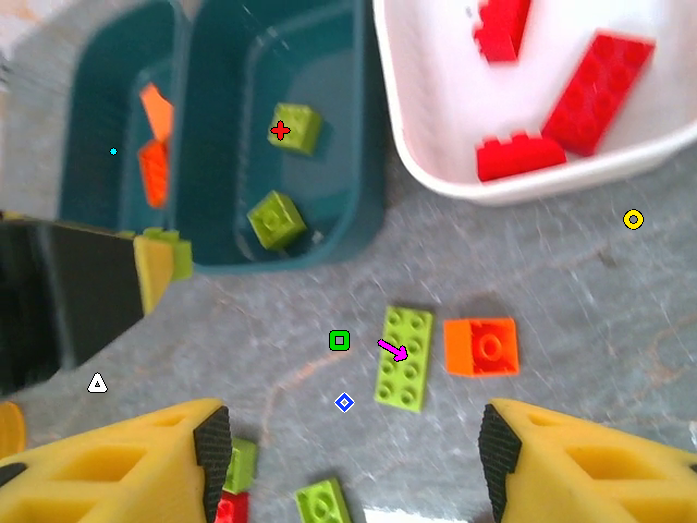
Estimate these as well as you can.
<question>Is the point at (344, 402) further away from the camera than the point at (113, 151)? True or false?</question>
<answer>False.</answer>
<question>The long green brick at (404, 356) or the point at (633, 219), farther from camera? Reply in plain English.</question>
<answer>The long green brick at (404, 356) is further.</answer>
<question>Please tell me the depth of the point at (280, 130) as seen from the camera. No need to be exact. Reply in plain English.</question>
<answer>The point at (280, 130) sits about 339mm away.</answer>
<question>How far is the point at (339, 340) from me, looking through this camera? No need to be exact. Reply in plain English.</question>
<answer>I'd say 313mm.</answer>
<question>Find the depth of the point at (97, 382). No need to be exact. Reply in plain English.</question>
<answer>442mm.</answer>
